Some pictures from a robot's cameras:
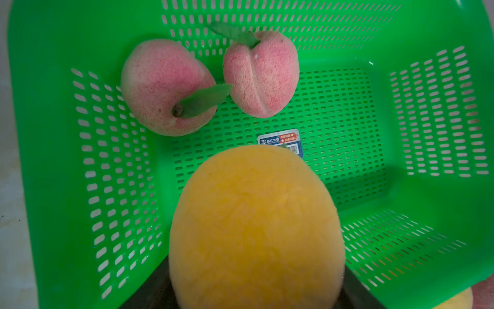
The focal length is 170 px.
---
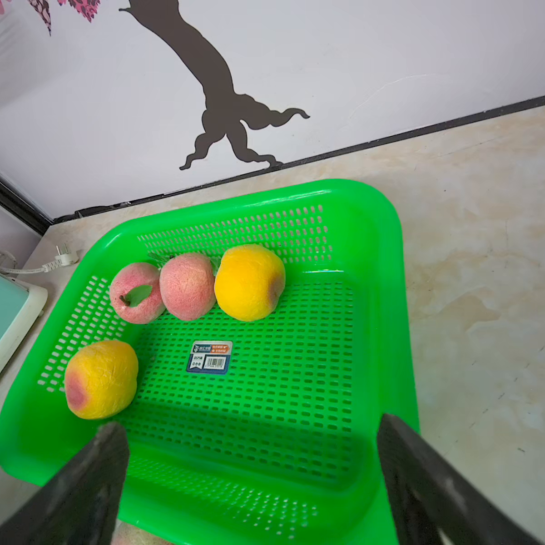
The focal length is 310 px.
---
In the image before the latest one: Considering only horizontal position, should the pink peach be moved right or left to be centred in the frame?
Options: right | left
right

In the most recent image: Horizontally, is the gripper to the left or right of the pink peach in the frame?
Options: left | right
right

